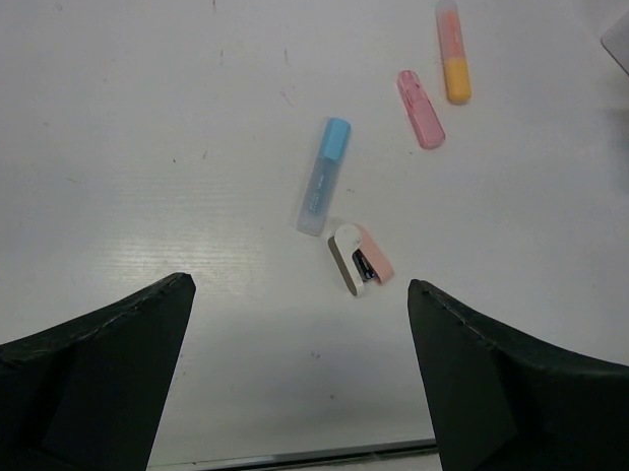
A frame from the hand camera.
Question: Estimate the camera's range to pixel (125, 290). Report lengths in cm. Roughly is fine. Digits only.
Answer: 34

Question: I'd like to know how much farther pixel (404, 222) is than pixel (486, 452) from where the camera is. Report lengths in cm. Roughly is fine. Digits only.
Answer: 32

Question: Distance of pixel (159, 372) from the lens? Report lengths in cm. Roughly is fine. Digits only.
Answer: 12

Question: How far is it from pixel (404, 222) over to pixel (159, 372)? Report lengths in cm. Roughly is fine. Digits only.
Answer: 31

Question: What is the depth value of pixel (184, 159)? Report lengths in cm. Roughly is fine. Digits only.
Answer: 37

Question: What distance is pixel (281, 174) from the camera at? Report lengths in cm. Roughly is fine. Digits only.
Answer: 38

Question: What distance separates pixel (272, 334) from the camera? Report lengths in cm. Roughly is fine. Digits only.
Answer: 36

